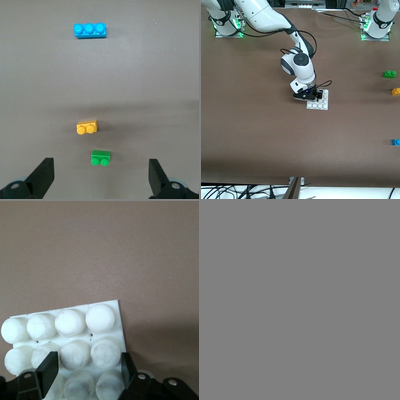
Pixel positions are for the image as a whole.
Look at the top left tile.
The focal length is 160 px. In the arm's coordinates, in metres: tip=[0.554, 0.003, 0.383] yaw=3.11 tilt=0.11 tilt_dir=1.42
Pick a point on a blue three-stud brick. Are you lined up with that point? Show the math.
Blue three-stud brick: pixel (89, 30)
Spot straight below the gripper: (110, 96)
Gap right in the image ≈ -0.055 m
Gap up in the image ≈ 0.201 m
Image right, in the arm's axes = (cos(yaw), sin(yaw)) = (cos(3.11), sin(3.11)) = (-1.000, 0.032)
Image up, in the arm's axes = (-sin(yaw), cos(yaw)) = (-0.032, -1.000)
Move = gap right × image right + gap up × image up = -0.055 × (-1.000, 0.032) + 0.201 × (-0.032, -1.000) = (0.049, -0.203) m
Goal = tip + move = (0.554, 0.003) + (0.049, -0.203) = (0.603, -0.200) m
Distance to move = √(0.049² + (-0.203)²) = 0.209 m
Lined up (within 0.02 m)? 0.209 ≥ 0.02, so no
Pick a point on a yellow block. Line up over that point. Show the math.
Yellow block: pixel (87, 127)
Spot straight below the gripper: (110, 96)
Gap right in the image ≈ -0.077 m
Gap up in the image ≈ -0.091 m
Image right, in the arm's axes = (cos(yaw), sin(yaw)) = (cos(3.11), sin(3.11)) = (-1.000, 0.032)
Image up, in the arm's axes = (-sin(yaw), cos(yaw)) = (-0.032, -1.000)
Move = gap right × image right + gap up × image up = -0.077 × (-1.000, 0.032) + (-0.091) × (-0.032, -1.000) = (0.080, 0.089) m
Goal = tip + move = (0.554, 0.003) + (0.080, 0.089) = (0.634, 0.092) m
Distance to move = √(0.080² + 0.089²) = 0.120 m
Lined up before moving (within 0.02 m)? 0.120 ≥ 0.02, so no
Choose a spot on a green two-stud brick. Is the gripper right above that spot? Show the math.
Green two-stud brick: pixel (100, 157)
Spot straight below the gripper: (110, 96)
Gap right in the image ≈ -0.036 m
Gap up in the image ≈ -0.198 m
Image right, in the arm's axes = (cos(yaw), sin(yaw)) = (cos(3.11), sin(3.11)) = (-1.000, 0.032)
Image up, in the arm's axes = (-sin(yaw), cos(yaw)) = (-0.032, -1.000)
Move = gap right × image right + gap up × image up = -0.036 × (-1.000, 0.032) + (-0.198) × (-0.032, -1.000) = (0.042, 0.197) m
Goal = tip + move = (0.554, 0.003) + (0.042, 0.197) = (0.596, 0.200) m
Distance to move = √(0.042² + 0.197²) = 0.201 m
Lined up (within 0.02 m)? 0.201 ≥ 0.02, so no
